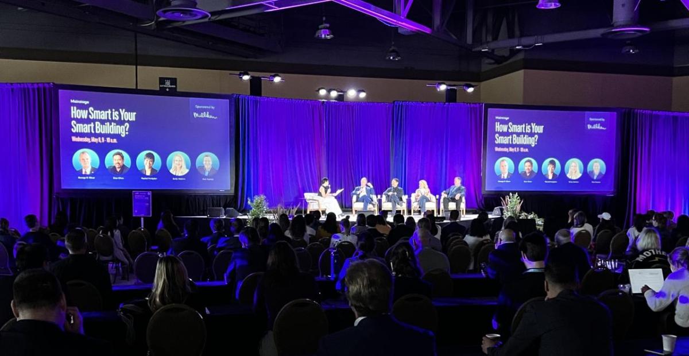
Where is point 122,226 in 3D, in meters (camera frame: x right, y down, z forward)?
(-3.59, 0.78, 9.59)

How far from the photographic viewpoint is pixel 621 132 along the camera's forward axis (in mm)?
16672

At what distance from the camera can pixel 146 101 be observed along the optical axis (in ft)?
43.9

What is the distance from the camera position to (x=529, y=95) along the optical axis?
17672 mm

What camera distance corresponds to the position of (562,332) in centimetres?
248

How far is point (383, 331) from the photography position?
2139mm

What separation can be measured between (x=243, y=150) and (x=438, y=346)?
11.8 meters

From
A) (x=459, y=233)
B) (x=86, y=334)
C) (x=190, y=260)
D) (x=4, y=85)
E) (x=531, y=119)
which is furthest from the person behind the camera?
(x=531, y=119)

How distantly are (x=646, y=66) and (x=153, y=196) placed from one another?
1513 centimetres

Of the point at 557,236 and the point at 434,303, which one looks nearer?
the point at 434,303

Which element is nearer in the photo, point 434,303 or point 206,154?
point 434,303

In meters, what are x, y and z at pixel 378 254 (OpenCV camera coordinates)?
(0.43, 0.95, 7.41)

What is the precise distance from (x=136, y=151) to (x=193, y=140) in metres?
1.32

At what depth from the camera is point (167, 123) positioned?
1367 centimetres

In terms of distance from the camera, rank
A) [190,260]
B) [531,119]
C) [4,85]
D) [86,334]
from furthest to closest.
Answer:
[531,119], [4,85], [190,260], [86,334]

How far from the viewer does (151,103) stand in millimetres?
13453

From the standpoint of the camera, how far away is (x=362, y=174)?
1731 centimetres

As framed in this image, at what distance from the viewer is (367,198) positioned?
52.4 feet

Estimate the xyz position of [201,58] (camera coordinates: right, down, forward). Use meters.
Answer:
(-4.12, -3.44, 17.09)

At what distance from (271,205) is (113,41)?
6231 millimetres

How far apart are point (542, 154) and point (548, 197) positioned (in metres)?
1.32

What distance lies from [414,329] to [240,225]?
5946mm

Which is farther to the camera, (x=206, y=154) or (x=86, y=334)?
(x=206, y=154)
